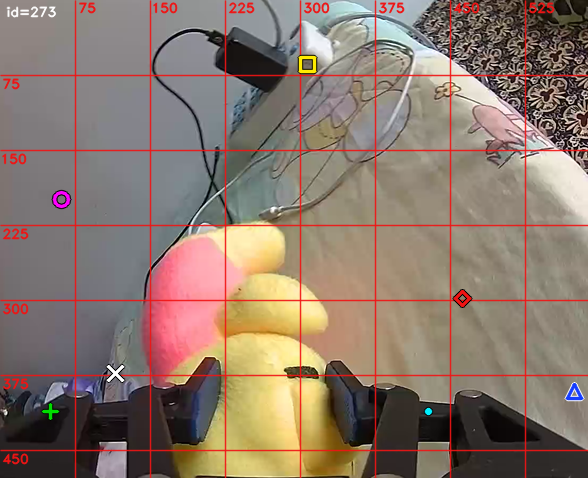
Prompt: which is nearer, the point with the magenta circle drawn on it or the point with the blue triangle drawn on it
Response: point with the blue triangle drawn on it

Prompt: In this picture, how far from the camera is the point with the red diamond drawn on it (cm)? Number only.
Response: 15.9

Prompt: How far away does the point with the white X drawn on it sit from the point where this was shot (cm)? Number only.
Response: 64.1

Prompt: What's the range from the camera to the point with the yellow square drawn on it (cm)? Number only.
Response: 36.6

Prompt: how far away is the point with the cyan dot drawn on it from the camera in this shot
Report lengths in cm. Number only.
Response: 8.3

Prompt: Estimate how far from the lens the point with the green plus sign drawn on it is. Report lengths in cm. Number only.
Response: 6.8

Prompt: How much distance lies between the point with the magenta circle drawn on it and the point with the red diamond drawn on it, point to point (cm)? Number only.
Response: 66.1

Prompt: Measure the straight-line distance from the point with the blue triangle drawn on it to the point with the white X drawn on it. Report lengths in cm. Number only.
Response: 71.2

